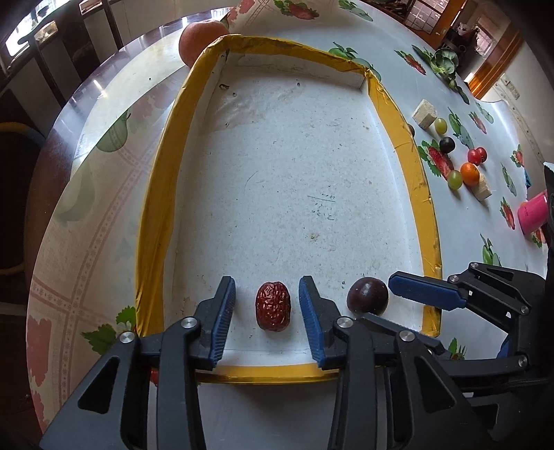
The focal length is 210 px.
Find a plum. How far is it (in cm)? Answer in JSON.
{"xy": [367, 296], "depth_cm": 11.5}
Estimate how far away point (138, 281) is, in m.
0.082
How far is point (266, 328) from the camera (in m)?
0.110
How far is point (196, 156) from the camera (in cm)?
15.4
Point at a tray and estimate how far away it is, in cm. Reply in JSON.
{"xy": [166, 193], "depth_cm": 11.1}
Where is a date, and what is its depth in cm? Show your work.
Pixel: (273, 305)
Edge pixels: (255, 306), (291, 306)
Span in the image = 291 − 255 = 36 px
True span ≈ 2.0 cm
Distance = focal length × true span / span in the image = 210 × 2.0 / 36 = 11.7 cm
